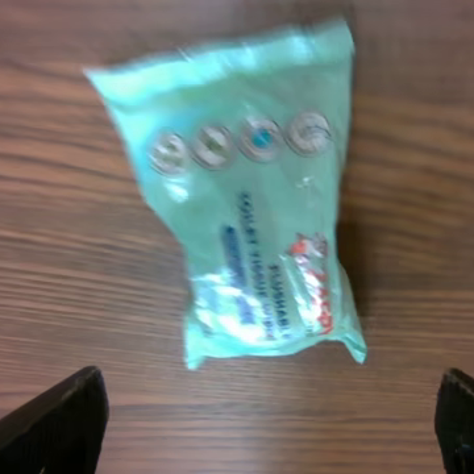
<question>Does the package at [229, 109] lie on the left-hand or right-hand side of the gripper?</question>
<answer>My answer: left.</answer>
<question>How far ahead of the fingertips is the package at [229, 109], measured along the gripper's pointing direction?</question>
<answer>65 millimeters in the pointing direction.</answer>
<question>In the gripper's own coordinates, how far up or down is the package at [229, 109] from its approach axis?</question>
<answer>The gripper should go 51 millimeters up.</answer>
